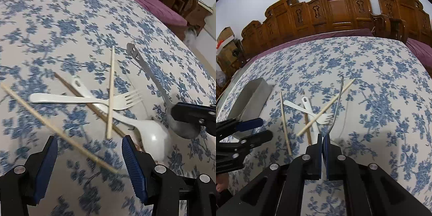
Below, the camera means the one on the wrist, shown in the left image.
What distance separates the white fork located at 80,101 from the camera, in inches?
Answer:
Roughly 8.2 inches.
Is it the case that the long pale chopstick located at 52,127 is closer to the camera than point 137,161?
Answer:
No.
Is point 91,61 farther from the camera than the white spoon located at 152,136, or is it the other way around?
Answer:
Point 91,61.
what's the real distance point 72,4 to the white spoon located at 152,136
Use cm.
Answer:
Roughly 39.5 centimeters.
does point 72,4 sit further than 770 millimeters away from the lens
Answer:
No.
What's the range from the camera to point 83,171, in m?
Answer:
Roughly 0.165 meters.
